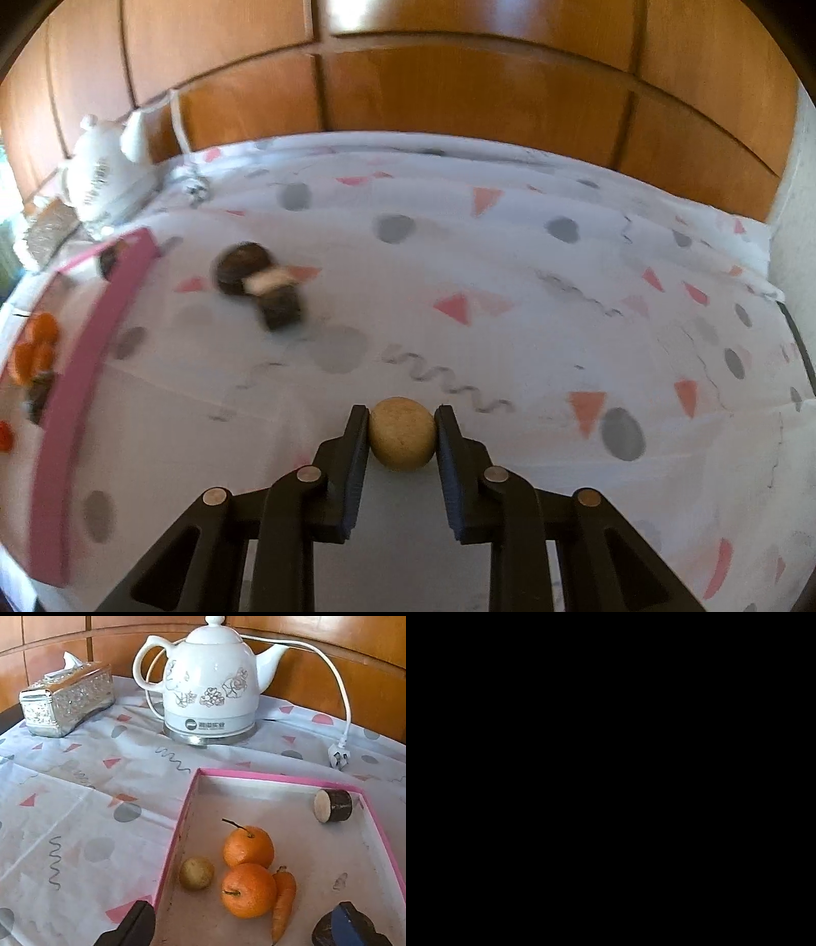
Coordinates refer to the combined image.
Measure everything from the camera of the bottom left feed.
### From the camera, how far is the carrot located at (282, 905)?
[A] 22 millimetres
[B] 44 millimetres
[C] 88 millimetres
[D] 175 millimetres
D

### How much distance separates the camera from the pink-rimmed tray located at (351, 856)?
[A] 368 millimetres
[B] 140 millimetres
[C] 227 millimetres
C

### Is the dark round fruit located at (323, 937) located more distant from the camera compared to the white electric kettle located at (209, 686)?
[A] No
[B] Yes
A

